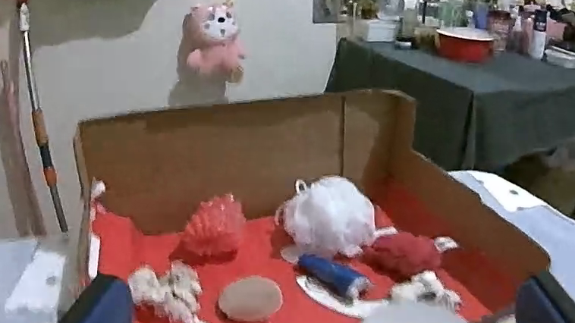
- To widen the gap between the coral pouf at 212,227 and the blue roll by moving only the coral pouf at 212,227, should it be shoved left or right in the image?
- left
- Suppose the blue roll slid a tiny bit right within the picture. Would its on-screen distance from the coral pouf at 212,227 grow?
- yes
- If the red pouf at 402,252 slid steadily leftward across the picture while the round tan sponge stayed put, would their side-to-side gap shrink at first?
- yes
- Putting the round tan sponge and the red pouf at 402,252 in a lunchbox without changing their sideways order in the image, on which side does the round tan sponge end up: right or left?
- left
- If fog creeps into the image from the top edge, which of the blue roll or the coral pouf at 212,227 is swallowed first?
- the coral pouf
